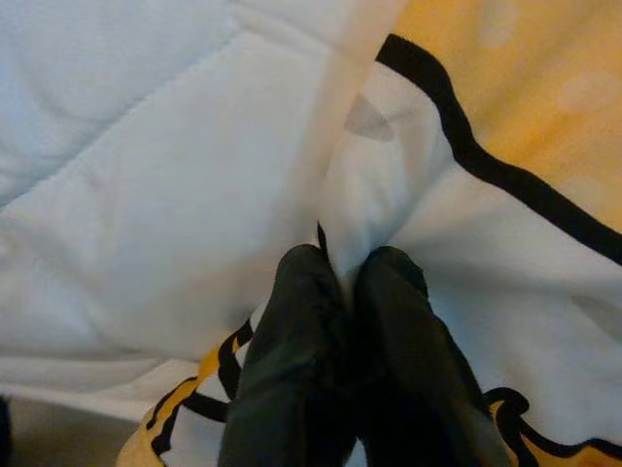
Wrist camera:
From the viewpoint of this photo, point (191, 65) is 9.4 centimetres away.
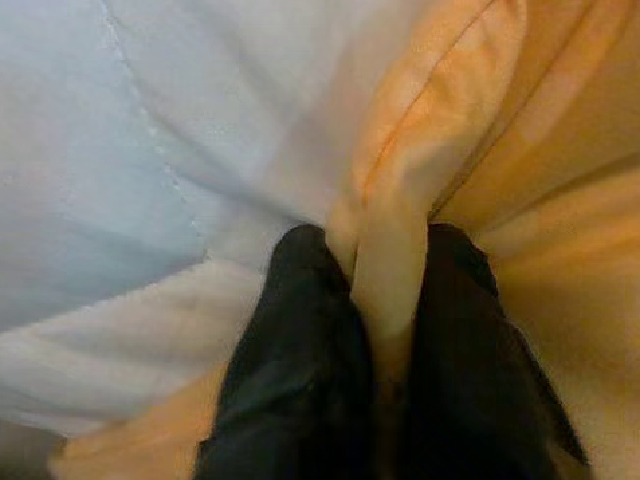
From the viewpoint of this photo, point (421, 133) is 7.0 centimetres away.
